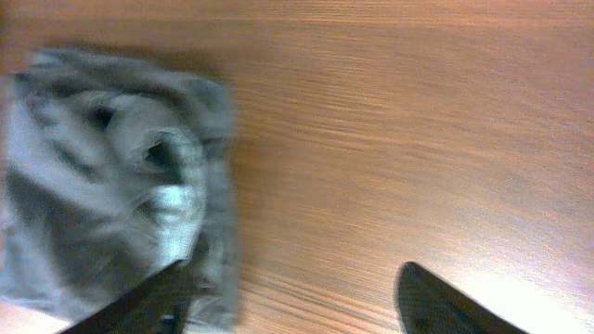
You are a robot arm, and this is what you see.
Prompt: How far away from the viewer does the surface at (285, 200) sit? No need to be exact.
Response: Approx. 28 cm.

Prompt: How far does the camera sit from the surface at (304, 121)? No need to be exact.
Response: Approx. 27 cm.

Prompt: What's the distance between the surface at (520, 140) and the surface at (388, 228)? No need to be exact.
Response: Approx. 12 cm.

